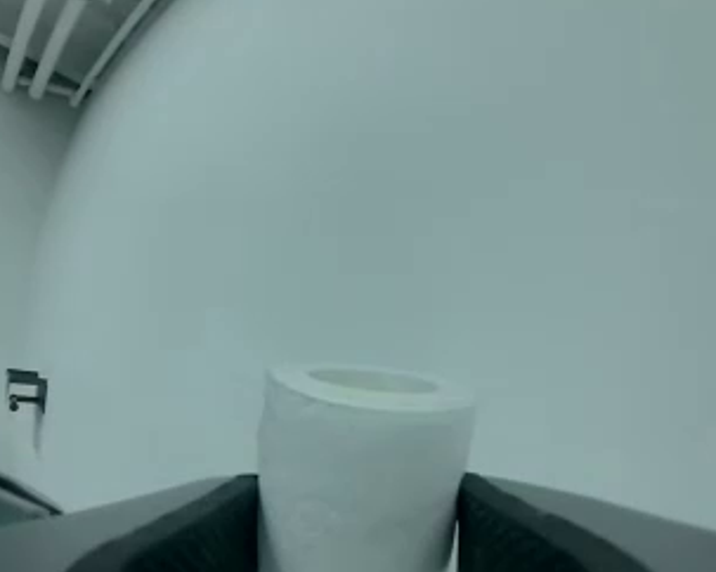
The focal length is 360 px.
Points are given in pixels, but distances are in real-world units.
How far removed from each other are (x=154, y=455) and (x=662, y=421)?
0.47m

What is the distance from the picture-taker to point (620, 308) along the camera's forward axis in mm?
158

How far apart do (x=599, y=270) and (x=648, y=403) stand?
0.07 m

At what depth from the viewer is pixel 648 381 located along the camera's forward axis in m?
0.14

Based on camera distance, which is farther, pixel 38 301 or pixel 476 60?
pixel 38 301

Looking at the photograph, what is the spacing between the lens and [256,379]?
0.29 m

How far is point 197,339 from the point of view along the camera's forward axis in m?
0.36

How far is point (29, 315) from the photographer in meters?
1.20

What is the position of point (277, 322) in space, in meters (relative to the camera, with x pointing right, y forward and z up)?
(-0.068, 0.295, -0.031)

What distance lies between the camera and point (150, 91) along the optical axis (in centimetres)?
80.0

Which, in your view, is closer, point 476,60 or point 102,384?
point 476,60

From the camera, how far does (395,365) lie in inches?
8.78

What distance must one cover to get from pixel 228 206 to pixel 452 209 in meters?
0.27

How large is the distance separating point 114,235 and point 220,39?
1.435 feet

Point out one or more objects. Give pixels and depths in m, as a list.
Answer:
- white toilet paper roll (353,535): 0.069 m

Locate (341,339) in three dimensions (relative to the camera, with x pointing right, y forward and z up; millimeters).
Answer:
(-12, 253, -38)

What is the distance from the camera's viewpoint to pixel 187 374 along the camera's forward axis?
0.36 metres

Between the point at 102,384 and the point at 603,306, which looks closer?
the point at 603,306
